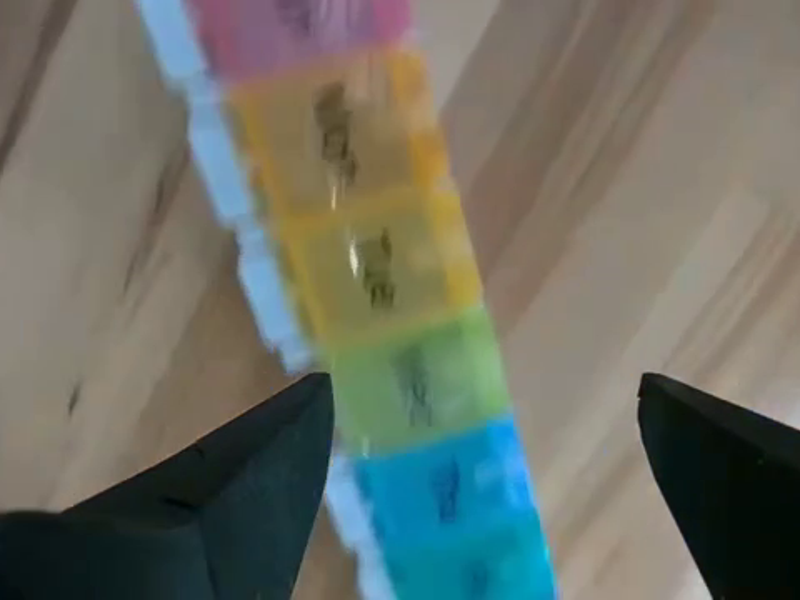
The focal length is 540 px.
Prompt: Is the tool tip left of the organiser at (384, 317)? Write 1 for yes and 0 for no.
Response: 0

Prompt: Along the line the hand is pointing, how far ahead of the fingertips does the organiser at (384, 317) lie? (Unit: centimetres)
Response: Roughly 2.6 centimetres ahead of the tips.

